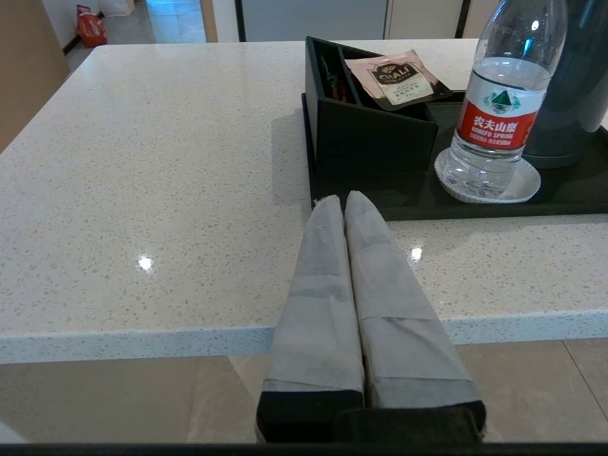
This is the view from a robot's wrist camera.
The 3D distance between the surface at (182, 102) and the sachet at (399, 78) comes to 30.8 centimeters.
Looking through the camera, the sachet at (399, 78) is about 44.9 centimeters away.
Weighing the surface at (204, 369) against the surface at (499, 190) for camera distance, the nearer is the surface at (499, 190).
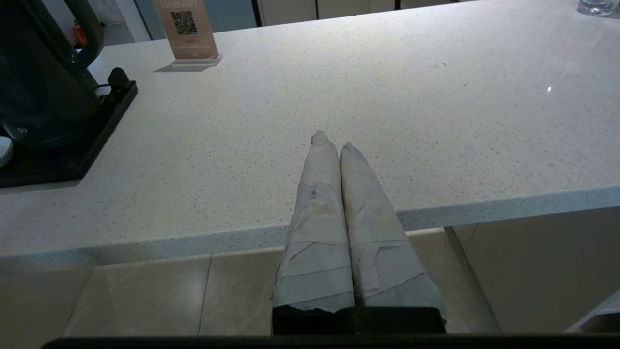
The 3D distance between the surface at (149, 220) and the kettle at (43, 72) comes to 26.1 centimeters.
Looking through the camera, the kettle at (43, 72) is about 40.4 centimeters away.
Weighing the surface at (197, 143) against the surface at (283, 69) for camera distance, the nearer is the surface at (197, 143).
